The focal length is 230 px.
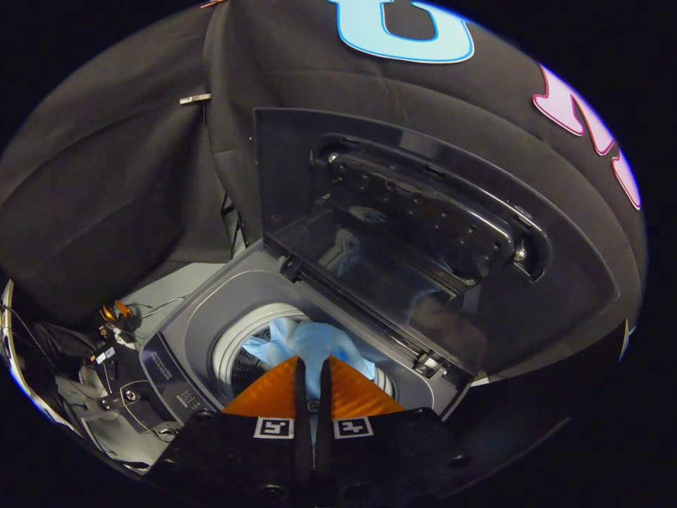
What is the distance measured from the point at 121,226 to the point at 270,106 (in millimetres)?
810

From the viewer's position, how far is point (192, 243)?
3.478 feet

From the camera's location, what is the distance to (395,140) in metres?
0.121

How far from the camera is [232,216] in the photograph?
3.802 ft

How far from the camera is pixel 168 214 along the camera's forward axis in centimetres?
82.5

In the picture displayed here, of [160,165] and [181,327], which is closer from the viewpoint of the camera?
[181,327]

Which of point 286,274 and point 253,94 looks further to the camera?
point 253,94

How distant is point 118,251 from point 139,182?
0.402m

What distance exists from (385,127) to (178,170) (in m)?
0.944

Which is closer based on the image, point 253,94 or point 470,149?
point 470,149

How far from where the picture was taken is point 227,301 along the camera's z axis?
0.936ft

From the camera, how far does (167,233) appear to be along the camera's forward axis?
88.9 cm

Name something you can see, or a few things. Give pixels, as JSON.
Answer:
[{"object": "top-loading washing machine", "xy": [197, 331]}, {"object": "washing machine lid", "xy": [415, 240]}, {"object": "light blue cloth", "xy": [299, 339]}]

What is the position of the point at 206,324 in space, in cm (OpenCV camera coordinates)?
(-17.3, 10.6, 25.7)

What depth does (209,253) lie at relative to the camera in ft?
3.867

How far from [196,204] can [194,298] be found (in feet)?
2.886

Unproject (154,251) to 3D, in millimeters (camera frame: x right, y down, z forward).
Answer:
(-911, -26, 884)

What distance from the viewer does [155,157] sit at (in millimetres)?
584
